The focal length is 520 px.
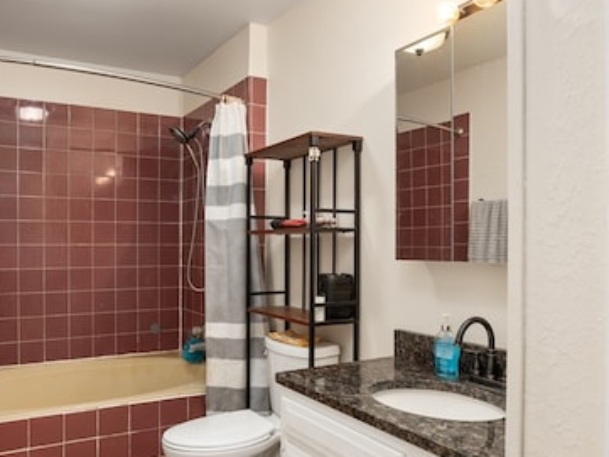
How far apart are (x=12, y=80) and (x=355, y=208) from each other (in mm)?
2427

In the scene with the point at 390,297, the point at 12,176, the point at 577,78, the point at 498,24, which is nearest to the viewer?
the point at 577,78

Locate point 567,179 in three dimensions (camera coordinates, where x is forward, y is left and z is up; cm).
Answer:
(72, -34, 6)

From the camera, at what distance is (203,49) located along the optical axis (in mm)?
3316

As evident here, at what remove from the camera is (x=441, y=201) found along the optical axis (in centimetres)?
189

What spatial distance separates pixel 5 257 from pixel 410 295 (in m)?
2.58

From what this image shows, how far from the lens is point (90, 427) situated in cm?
241

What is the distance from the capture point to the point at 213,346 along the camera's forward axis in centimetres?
266

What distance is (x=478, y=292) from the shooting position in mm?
1803

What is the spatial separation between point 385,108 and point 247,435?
1.47 meters

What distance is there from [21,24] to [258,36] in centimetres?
133

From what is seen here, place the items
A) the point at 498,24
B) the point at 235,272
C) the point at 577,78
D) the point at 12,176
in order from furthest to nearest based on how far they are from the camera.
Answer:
the point at 12,176 > the point at 235,272 > the point at 498,24 > the point at 577,78

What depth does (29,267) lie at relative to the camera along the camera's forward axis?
3217mm

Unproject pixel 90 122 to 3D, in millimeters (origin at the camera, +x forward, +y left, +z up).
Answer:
(3457, 1464, 718)

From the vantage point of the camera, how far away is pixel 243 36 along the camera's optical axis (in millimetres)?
3026

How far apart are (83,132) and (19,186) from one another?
55 cm

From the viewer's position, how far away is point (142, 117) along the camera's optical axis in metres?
3.66

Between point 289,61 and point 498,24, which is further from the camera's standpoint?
point 289,61

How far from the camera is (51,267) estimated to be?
3284 millimetres

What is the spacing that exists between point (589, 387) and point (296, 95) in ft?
7.51

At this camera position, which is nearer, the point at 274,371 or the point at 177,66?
the point at 274,371

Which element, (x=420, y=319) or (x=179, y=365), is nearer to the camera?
(x=420, y=319)

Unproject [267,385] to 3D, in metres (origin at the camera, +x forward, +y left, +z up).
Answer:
(2.63, 0.20, -0.82)
